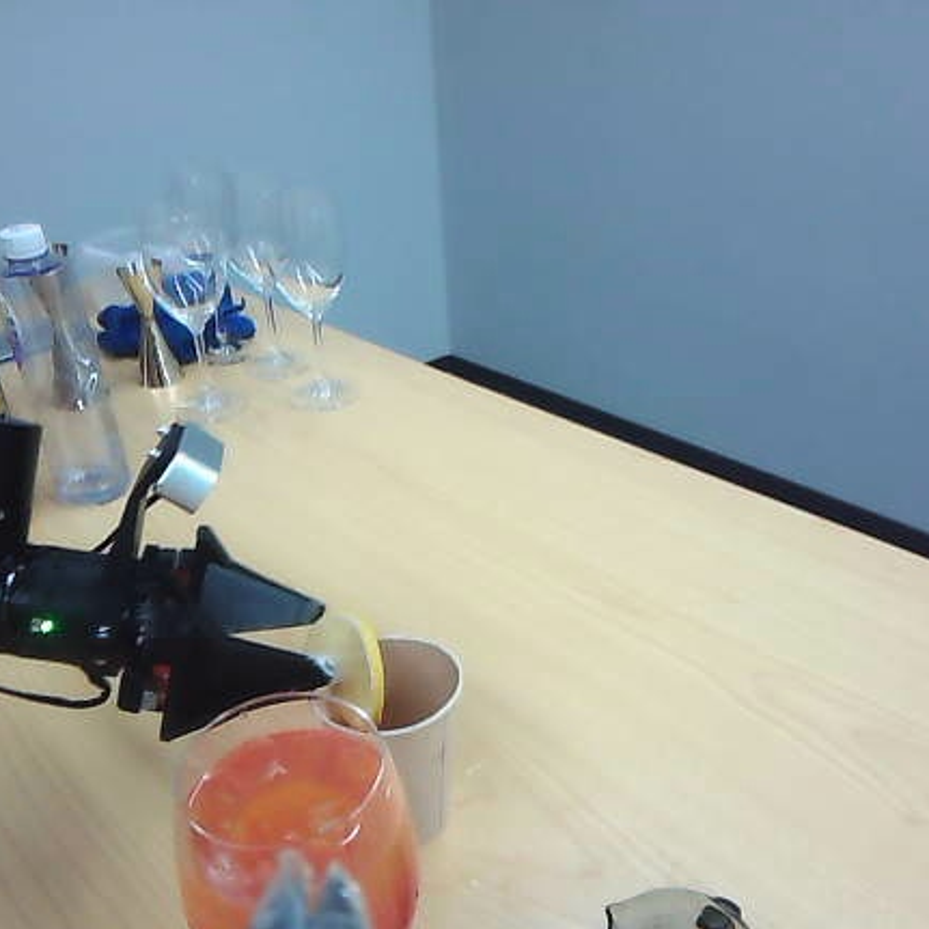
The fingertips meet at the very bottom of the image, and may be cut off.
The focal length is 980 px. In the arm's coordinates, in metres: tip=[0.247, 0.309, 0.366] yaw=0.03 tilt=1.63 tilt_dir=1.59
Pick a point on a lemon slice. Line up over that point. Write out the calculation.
Lemon slice: pixel (343, 645)
Spot straight below the gripper: below the image
Gap right in the image ≈ -0.041 m
Gap up in the image ≈ 0.346 m
Image right, in the arm's axes = (cos(yaw), sin(yaw)) = (cos(0.03), sin(0.03)) = (1.000, 0.030)
Image up, in the arm's axes = (-sin(yaw), cos(yaw)) = (-0.030, 1.000)
Move = gap right * image right + gap up * image up = -0.041 * (1.000, 0.030) + 0.346 * (-0.030, 1.000) = (-0.051, 0.345) m
Goal = tip + move = (0.247, 0.309) + (-0.051, 0.345) = (0.196, 0.654) m
Length of the move = sqrt((-0.051)^2 + 0.345^2) = 0.349 m
Lined up already (within 0.02 m)? 0.349 >= 0.02, so no
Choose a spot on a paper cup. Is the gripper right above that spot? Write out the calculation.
Paper cup: pixel (421, 669)
Spot straight below the gripper: below the image
Gap right in the image ≈ -0.001 m
Gap up in the image ≈ 0.349 m
Image right, in the arm's axes = (cos(yaw), sin(yaw)) = (cos(0.03), sin(0.03)) = (1.000, 0.030)
Image up, in the arm's axes = (-sin(yaw), cos(yaw)) = (-0.030, 1.000)
Move = gap right * image right + gap up * image up = -0.001 * (1.000, 0.030) + 0.349 * (-0.030, 1.000) = (-0.011, 0.349) m
Goal = tip + move = (0.247, 0.309) + (-0.011, 0.349) = (0.236, 0.658) m
Length of the move = sqrt((-0.011)^2 + 0.349^2) = 0.349 m
Lined up (within 0.02 m)? 0.349 >= 0.02, so no
